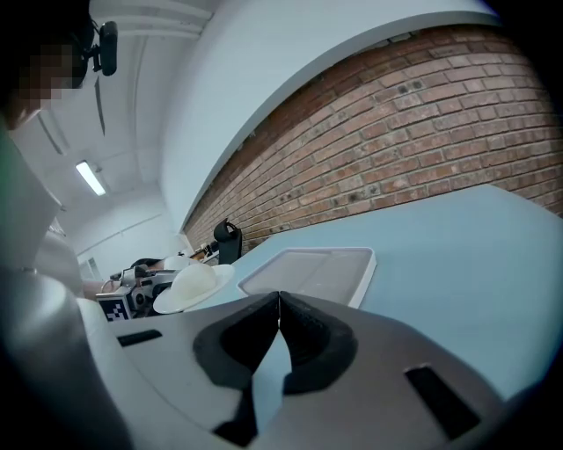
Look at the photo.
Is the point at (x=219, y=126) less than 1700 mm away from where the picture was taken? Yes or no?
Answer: Yes.
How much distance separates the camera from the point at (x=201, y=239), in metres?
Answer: 2.238 m.
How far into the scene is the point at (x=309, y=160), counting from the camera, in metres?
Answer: 0.639 m.
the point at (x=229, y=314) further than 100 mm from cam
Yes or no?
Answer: No.
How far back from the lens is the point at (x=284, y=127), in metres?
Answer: 0.634 m.
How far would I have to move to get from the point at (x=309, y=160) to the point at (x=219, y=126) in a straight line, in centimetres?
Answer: 65.7 cm.
